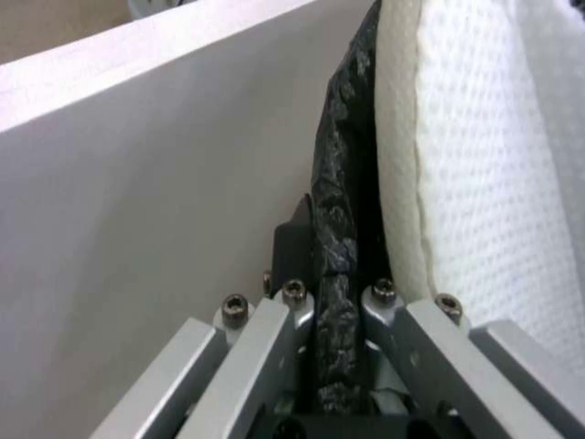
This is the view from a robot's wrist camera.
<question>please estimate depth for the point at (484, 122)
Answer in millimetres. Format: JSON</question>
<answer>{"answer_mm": 127}</answer>
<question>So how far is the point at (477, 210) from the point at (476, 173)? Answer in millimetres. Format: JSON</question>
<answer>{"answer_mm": 12}</answer>
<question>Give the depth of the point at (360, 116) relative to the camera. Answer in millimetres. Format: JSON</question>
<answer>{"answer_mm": 122}</answer>
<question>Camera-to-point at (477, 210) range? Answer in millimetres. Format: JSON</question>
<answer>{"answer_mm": 126}</answer>
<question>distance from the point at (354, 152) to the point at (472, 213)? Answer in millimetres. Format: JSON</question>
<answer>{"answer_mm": 53}</answer>
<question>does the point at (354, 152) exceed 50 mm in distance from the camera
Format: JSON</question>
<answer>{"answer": true}</answer>
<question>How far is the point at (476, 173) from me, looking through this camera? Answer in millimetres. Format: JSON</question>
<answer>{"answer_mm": 126}</answer>
